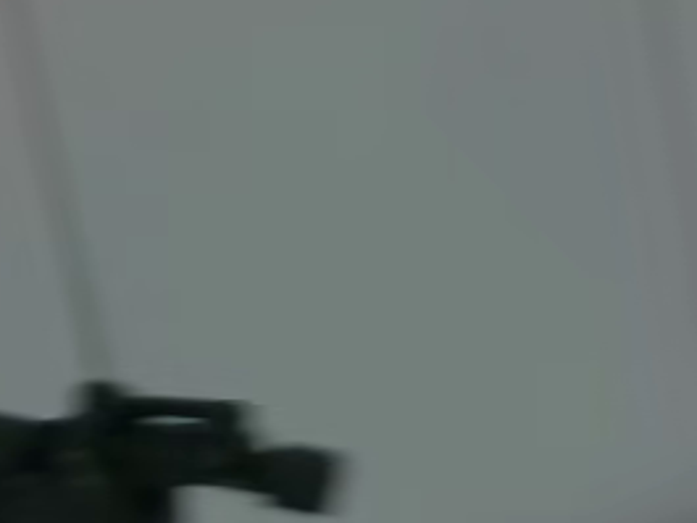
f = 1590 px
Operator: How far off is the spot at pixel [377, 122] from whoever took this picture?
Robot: 34.8in.
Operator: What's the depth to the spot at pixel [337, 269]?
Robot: 34.3in.
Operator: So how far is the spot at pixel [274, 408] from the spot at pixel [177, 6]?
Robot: 8.5in.
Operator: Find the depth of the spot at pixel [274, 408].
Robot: 33.6in.
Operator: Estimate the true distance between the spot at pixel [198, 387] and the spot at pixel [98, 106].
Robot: 6.1in.
